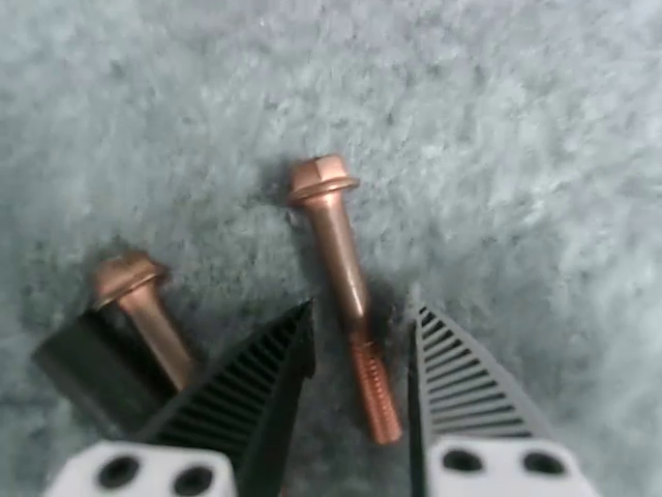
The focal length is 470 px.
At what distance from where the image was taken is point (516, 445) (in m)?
0.073

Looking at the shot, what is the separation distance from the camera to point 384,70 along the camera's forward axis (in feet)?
0.434

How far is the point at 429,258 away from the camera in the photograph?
128 mm

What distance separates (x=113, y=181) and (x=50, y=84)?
3.3 centimetres

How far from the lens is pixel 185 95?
13.1cm

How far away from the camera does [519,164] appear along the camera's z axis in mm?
130

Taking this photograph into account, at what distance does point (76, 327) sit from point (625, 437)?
14.4 centimetres

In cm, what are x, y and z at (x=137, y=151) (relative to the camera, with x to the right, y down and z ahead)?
(-5.3, -2.7, 12.9)

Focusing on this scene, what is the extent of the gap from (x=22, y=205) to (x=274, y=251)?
69 millimetres

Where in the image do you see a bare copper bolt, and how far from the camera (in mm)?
(342, 263), 119 mm

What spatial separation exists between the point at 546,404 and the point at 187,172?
116 millimetres

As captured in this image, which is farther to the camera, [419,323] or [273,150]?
[273,150]

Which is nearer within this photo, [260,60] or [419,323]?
[419,323]

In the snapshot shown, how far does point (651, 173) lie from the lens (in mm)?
131

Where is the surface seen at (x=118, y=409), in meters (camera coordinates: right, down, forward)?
(-0.050, 0.038, 0.110)

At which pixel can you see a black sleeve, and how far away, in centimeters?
[89, 369], 11.1 centimeters

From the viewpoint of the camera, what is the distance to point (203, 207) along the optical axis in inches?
5.03

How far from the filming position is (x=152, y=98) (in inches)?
5.13
